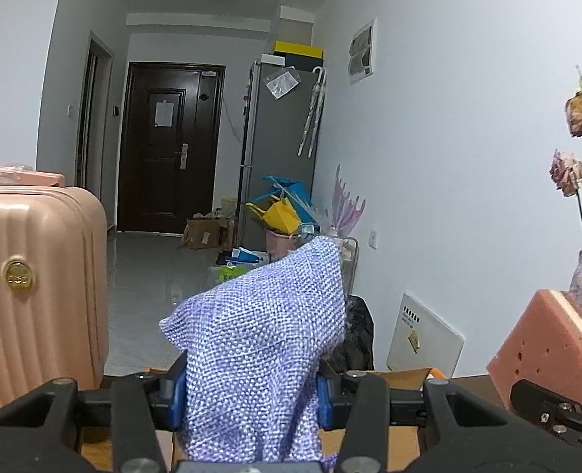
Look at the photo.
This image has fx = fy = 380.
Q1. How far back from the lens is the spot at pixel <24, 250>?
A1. That's 0.236 metres.

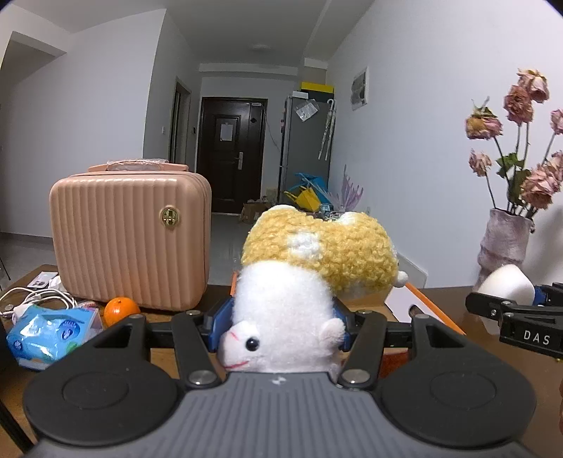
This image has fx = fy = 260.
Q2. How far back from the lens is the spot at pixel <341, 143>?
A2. That's 2.531 metres.

